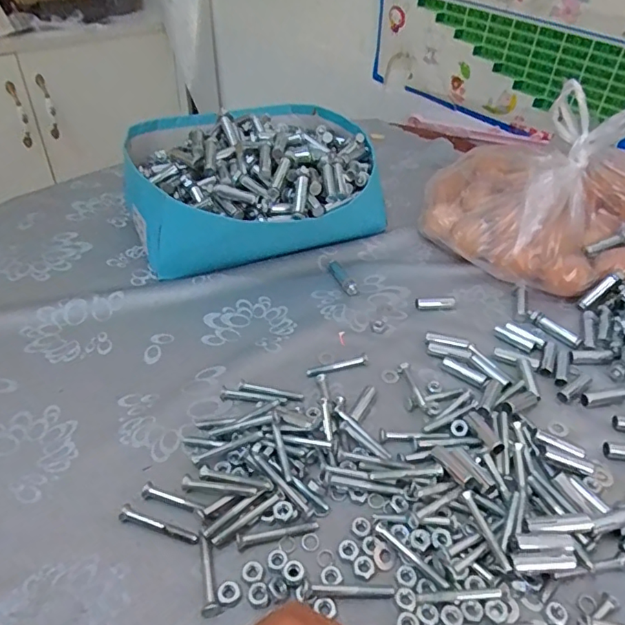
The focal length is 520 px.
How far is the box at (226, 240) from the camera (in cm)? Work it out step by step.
Endpoints: (124, 203), (373, 150)
Real size ~ 30.2 cm
Apparent size = sqrt((373 - 124)**2 + (203 - 150)**2) = 255 px
Distance = focal length * real size / apparent size = 520 * 30.2 / 255 = 61.6 cm
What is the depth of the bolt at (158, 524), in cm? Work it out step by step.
Endpoints: (120, 512), (198, 538)
Real size ~ 5.5 cm
Apparent size = sqrt((198 - 120)**2 + (538 - 512)**2) = 82 px
Distance = focal length * real size / apparent size = 520 * 5.5 / 82 = 34.9 cm
